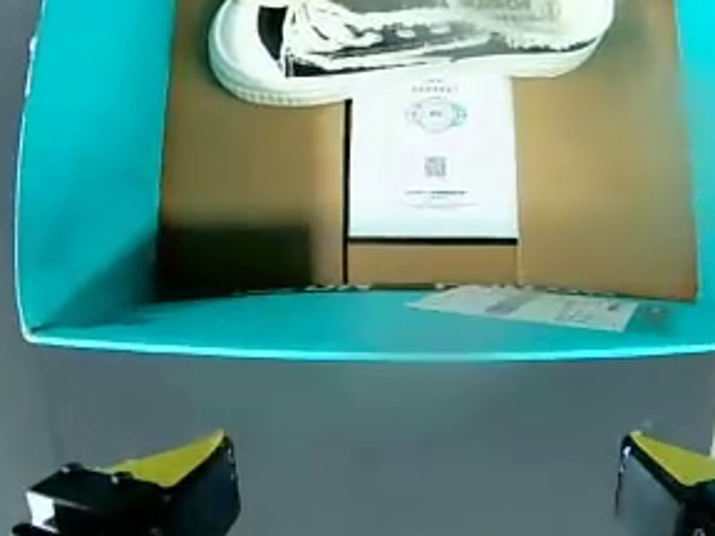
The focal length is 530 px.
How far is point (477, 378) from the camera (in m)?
0.35
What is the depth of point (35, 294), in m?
0.20
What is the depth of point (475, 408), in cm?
35.2
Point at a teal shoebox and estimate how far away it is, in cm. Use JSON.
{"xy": [425, 323], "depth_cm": 23.3}
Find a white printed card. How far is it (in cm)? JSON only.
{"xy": [430, 157], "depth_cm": 34.6}
